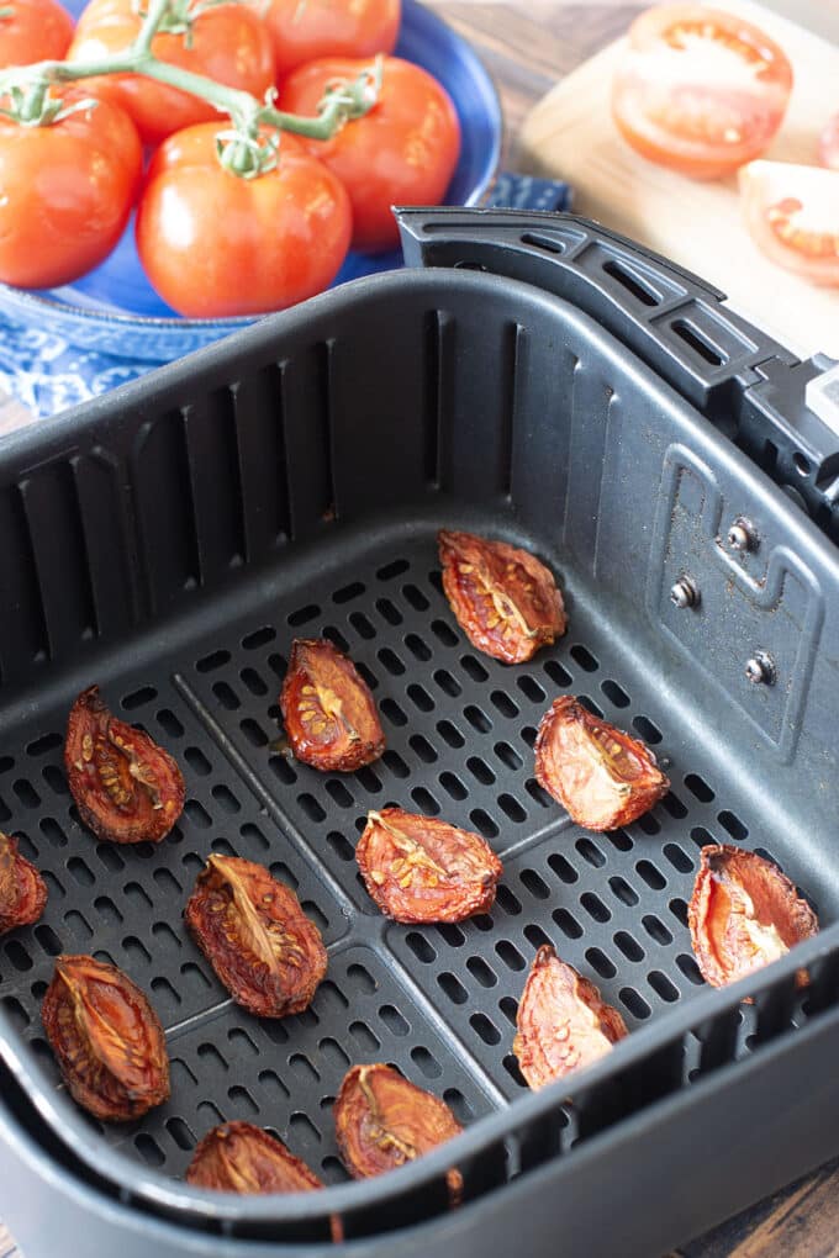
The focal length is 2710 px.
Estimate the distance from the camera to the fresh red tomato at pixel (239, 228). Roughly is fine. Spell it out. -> Eight hundred millimetres.
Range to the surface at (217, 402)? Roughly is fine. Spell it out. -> Seven hundred thirty-nine millimetres.
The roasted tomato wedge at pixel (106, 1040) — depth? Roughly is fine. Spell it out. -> Six hundred seventy-three millimetres.
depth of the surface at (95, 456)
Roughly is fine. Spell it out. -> Seven hundred twenty-four millimetres.
